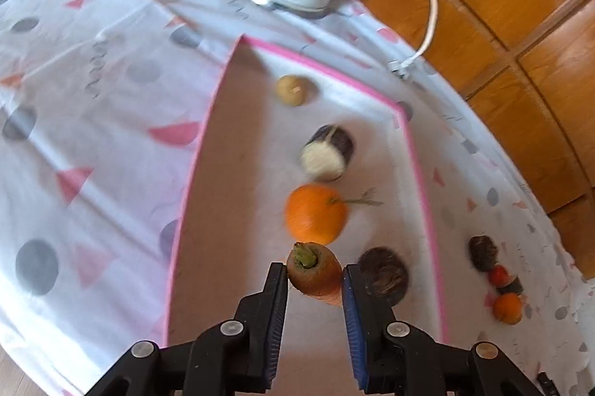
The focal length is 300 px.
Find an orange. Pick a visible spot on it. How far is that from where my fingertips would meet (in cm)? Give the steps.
Where the fingertips would meet: at (312, 270), depth ≈ 13.1 cm
Orange: at (316, 209), depth ≈ 16.7 cm
Forward = object depth - fingertip depth = 16.7 - 13.1 = 3.6 cm
Right of the fingertips ≈ 0.2 cm
Down from the fingertips ≈ -2.6 cm
Distance = √(forward² + right² + down²) = √(3.6² + 0.2² + (-2.6)²) = 4.4 cm
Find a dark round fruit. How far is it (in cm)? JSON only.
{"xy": [386, 274], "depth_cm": 18.0}
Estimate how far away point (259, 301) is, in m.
0.083
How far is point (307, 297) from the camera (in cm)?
17.0
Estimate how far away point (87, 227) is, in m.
0.121
